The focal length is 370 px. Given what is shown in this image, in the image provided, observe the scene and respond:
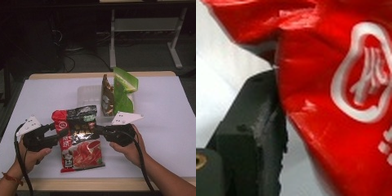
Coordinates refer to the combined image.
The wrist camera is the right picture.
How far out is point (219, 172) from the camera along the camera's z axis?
0.216 ft

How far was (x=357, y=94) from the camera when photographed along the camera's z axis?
9.1 cm

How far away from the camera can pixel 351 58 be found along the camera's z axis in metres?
0.089

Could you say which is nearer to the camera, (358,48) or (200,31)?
(358,48)

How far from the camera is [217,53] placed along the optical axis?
0.262 meters

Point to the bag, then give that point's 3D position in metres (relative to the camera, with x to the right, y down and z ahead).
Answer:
(370,82), at (0.019, -0.004, 0.092)

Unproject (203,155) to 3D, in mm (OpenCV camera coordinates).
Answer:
(-16, 11, 71)

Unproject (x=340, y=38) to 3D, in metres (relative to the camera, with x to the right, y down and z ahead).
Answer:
(0.011, -0.014, 0.087)

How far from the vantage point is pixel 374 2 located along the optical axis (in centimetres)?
9.0

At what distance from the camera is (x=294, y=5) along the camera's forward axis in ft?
0.280

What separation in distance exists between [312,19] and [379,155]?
0.124 feet

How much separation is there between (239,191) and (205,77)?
0.210 m

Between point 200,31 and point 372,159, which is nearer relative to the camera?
point 372,159

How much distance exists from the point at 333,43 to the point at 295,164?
0.153 meters

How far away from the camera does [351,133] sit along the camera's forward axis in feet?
0.296

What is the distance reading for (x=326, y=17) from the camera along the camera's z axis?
8.6 centimetres
